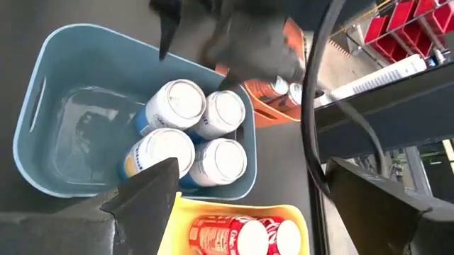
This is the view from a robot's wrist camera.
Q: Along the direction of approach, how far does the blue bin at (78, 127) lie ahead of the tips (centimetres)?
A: Projected onto the approach axis, the distance from the fingertips to the blue bin at (78, 127) comes to 19.8 centimetres.
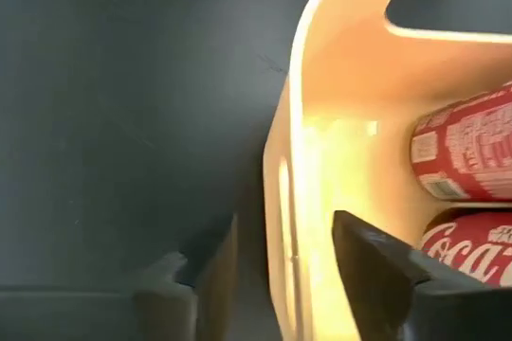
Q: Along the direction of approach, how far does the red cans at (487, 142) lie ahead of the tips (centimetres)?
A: Projected onto the approach axis, the distance from the fingertips to the red cans at (487, 142) comes to 5.1 centimetres.
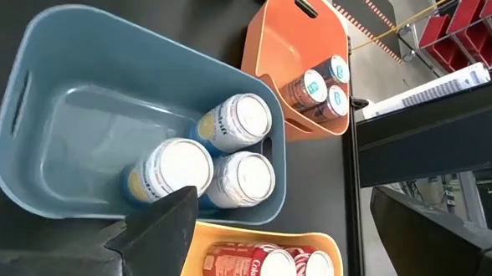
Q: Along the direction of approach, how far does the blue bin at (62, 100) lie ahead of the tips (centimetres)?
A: Projected onto the approach axis, the distance from the fingertips to the blue bin at (62, 100) comes to 21.1 centimetres.
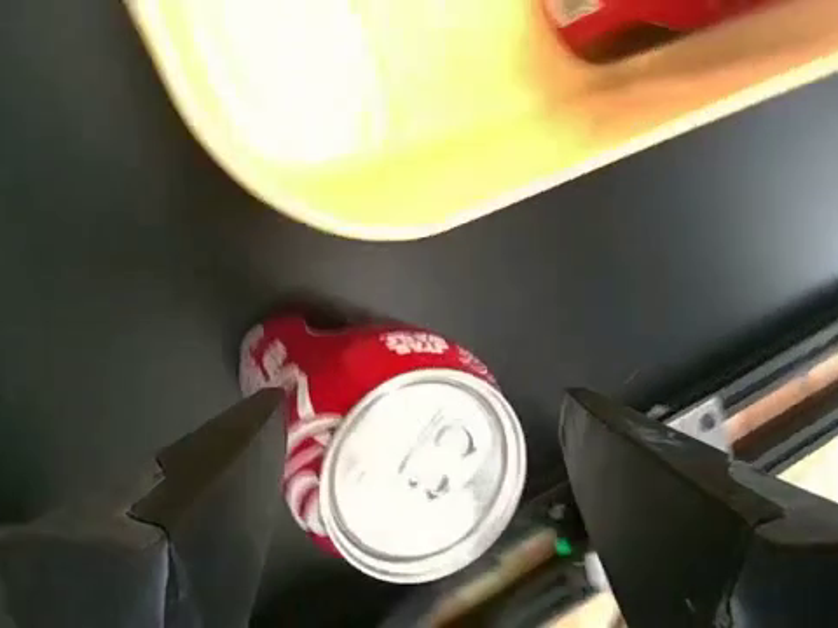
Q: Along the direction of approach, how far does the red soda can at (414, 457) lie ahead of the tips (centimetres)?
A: Projected onto the approach axis, the distance from the fingertips to the red soda can at (414, 457) comes to 3.4 centimetres.
